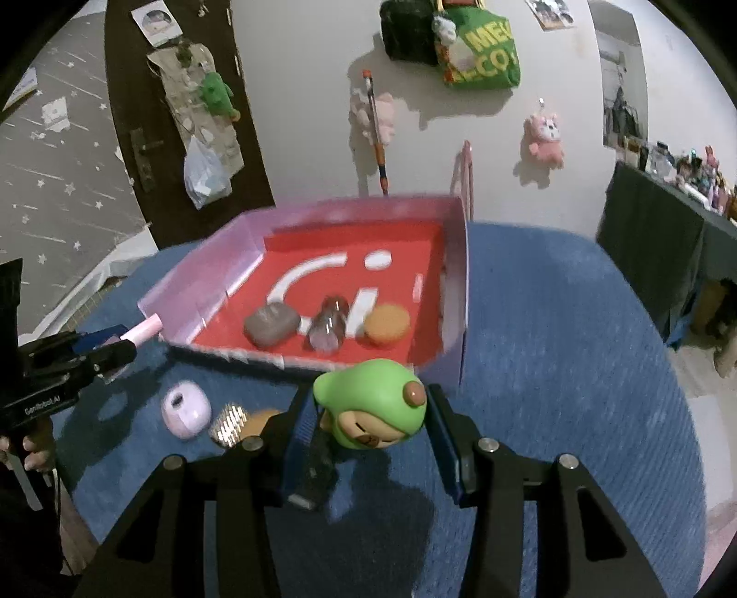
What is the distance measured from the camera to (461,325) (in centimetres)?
15.1

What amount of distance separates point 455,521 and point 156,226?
1.138m

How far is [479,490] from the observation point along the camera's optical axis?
63 mm

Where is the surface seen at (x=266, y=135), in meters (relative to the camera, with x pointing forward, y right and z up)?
(1.205, -0.547, 0.983)

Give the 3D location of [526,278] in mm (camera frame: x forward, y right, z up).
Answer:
(271, 171, 44)

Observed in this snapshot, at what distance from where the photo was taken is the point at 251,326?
0.249 meters

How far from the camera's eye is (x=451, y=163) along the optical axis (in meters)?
1.118

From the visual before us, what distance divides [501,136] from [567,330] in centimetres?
117.6

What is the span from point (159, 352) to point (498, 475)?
1.182ft

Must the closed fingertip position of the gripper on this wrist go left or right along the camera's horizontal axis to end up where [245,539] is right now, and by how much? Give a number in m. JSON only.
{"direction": "left", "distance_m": 0.027}

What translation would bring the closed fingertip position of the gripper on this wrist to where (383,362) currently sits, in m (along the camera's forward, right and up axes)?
(-0.020, 0.005, 0.020)

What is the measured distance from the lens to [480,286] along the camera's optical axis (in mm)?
273

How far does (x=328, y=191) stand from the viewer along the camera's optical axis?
137.5 cm

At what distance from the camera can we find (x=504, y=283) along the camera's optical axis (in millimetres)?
271

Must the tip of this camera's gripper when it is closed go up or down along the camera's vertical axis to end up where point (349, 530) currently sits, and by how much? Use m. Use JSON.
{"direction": "down", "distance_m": 0.083}

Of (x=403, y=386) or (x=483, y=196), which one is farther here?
(x=483, y=196)

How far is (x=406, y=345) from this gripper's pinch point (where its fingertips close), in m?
0.103

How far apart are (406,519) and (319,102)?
148.6cm

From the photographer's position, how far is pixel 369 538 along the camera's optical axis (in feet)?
0.401

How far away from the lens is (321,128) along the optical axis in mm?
1136

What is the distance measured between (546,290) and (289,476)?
28.6cm

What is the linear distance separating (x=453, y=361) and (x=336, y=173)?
138.7cm

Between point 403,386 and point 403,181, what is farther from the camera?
point 403,181

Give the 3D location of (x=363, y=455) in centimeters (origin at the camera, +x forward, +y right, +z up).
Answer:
(16.4, -0.4, -8.6)

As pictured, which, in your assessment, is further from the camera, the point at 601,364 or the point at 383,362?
the point at 601,364

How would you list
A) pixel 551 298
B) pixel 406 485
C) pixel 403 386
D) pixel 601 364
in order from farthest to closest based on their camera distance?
pixel 551 298 > pixel 601 364 > pixel 406 485 > pixel 403 386

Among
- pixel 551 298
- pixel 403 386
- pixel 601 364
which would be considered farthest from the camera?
pixel 551 298
